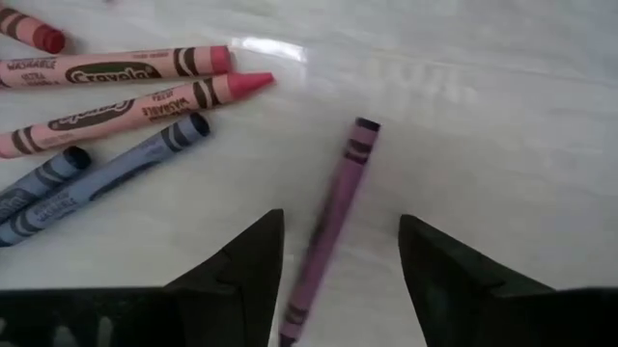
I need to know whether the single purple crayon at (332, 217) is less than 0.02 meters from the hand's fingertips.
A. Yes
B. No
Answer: A
